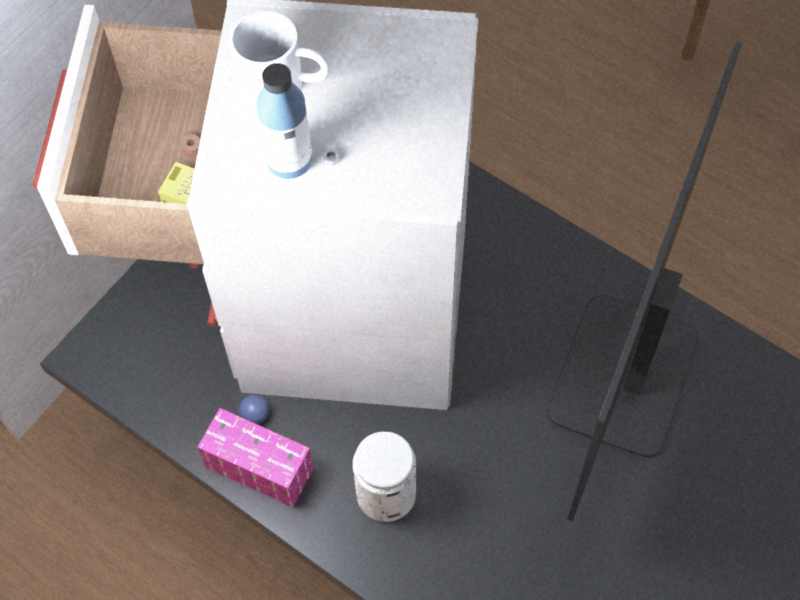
Is the mug at 268,45 farther from the camera than the ball at 254,409, or is it the other way around?

ball

what is distance between the jar at 385,476 and the ball at 254,409
Report lengths in meters. Leave out the unit.

0.25

How far from the spot at 230,557 is the spot at 472,288 in meters? Leave out the unit.

0.85

depth from camera for the jar at 385,476
Report lengths in meters. Leave out the unit.

1.75

Going by depth from the camera, is the gear at 190,141 the nearer one relative to the spot at 34,54? Yes or no?

yes

is the spot at 230,557 nearer to camera compared to the spot at 223,190
Yes or no?

no

What distance is the spot at 417,400 from the camera at in meters? Leave out the unit.

1.92

The spot at 472,288 — depth in meters? Leave out the unit.

2.03

